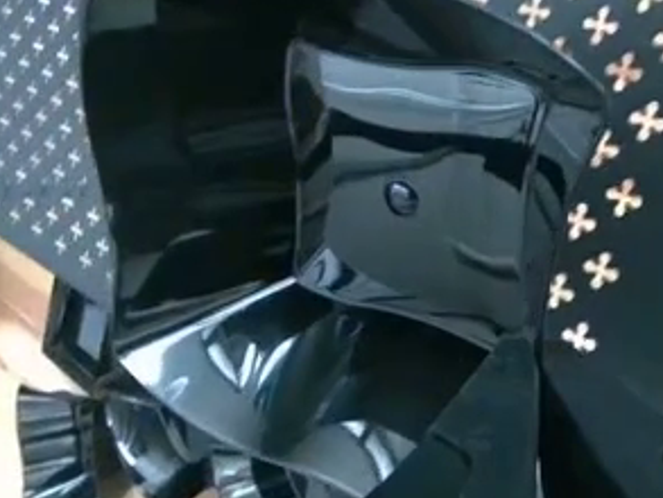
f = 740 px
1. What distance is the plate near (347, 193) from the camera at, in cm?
approx. 14.1 cm
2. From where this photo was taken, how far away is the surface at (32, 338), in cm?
approx. 58.2 cm
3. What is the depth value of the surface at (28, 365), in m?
approx. 0.590 m
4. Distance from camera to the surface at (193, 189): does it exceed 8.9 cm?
yes
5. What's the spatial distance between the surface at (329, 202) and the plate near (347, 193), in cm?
approx. 0.5 cm
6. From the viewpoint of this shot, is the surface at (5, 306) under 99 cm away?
yes
